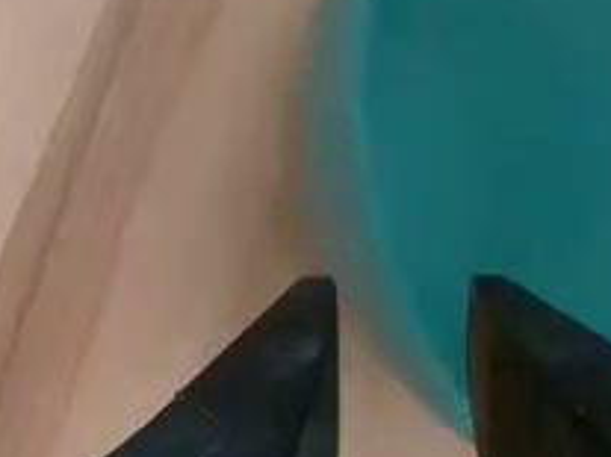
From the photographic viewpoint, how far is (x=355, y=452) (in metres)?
0.208

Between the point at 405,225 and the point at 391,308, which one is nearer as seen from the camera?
the point at 391,308

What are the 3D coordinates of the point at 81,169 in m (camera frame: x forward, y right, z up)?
(0.185, -0.043, 0.012)

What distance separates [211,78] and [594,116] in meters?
0.091

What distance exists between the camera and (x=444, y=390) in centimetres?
13.8

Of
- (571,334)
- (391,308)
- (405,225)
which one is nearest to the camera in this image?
(571,334)

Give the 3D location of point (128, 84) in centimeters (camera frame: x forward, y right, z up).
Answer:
(18.9, -3.5, 2.9)

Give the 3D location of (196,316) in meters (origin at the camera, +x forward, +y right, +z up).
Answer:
(0.194, -0.022, -0.017)

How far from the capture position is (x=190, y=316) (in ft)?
0.634

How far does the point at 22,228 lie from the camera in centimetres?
18.0

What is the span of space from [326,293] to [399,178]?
0.103 m

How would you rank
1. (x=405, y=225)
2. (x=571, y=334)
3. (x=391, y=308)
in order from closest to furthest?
(x=571, y=334) < (x=391, y=308) < (x=405, y=225)

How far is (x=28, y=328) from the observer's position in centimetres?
18.0

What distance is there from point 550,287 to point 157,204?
89mm

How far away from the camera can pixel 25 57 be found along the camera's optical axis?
181 mm

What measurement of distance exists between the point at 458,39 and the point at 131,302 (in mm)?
89

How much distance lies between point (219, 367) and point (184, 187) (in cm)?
11.4

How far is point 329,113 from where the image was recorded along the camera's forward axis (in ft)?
0.481

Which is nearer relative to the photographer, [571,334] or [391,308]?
[571,334]

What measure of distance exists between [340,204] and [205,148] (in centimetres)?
5.6

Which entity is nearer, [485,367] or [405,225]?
[485,367]

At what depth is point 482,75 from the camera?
8.23 inches

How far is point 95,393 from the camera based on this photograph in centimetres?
18.5
